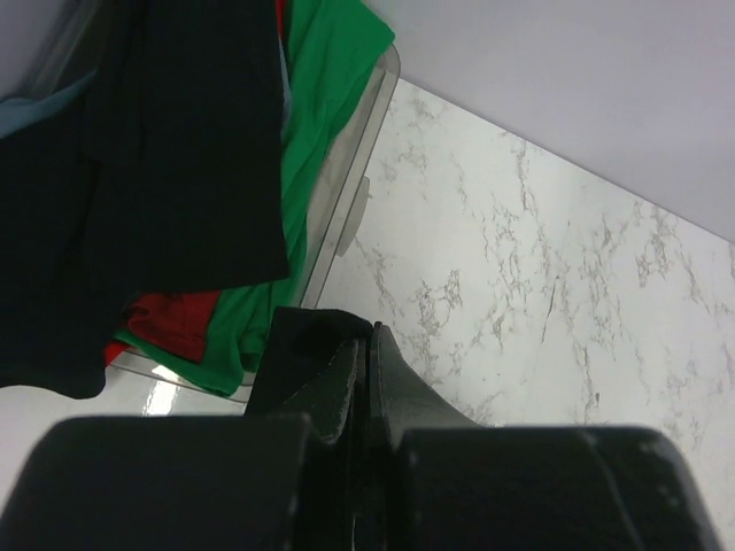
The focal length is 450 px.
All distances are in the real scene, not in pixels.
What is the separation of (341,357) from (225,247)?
380mm

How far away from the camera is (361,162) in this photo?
0.569 meters

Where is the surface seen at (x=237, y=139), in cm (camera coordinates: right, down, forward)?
(-12.7, -12.9, 41.9)

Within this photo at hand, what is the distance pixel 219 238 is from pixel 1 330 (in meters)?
0.194

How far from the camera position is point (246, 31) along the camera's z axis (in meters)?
0.389

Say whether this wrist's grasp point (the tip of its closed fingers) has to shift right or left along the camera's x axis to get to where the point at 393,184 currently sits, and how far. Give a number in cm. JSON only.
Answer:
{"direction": "right", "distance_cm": 2.7}

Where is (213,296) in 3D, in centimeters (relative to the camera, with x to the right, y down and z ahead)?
(-16.6, 1.9, 46.5)

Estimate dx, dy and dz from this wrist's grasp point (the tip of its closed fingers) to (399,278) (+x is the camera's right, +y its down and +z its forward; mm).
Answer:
(34, -18, 422)

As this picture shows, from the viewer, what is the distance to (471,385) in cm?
58.6

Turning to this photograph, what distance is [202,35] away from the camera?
0.381m

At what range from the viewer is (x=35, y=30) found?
39.1 cm

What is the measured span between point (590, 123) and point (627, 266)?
23.5cm

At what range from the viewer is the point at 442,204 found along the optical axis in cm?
59.9

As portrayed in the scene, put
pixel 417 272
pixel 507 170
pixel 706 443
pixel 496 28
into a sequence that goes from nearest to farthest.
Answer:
pixel 496 28 → pixel 417 272 → pixel 507 170 → pixel 706 443

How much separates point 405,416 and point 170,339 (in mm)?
409

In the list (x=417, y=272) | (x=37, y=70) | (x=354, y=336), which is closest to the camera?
(x=354, y=336)

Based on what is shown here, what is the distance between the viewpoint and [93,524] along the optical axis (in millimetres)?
30

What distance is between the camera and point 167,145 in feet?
1.352

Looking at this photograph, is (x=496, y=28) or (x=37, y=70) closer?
(x=37, y=70)

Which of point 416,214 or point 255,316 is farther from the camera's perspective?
point 416,214

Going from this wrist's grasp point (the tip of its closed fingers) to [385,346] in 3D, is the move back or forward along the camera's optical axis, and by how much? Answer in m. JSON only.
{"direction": "back", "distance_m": 0.029}

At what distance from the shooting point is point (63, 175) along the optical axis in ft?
1.306

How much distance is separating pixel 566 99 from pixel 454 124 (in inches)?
5.66

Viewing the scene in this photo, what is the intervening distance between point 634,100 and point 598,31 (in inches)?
4.41

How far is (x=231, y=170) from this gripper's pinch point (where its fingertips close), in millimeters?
351

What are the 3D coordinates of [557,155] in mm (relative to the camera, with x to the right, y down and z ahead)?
(272, -181, 661)

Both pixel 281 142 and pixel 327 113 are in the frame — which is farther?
pixel 327 113
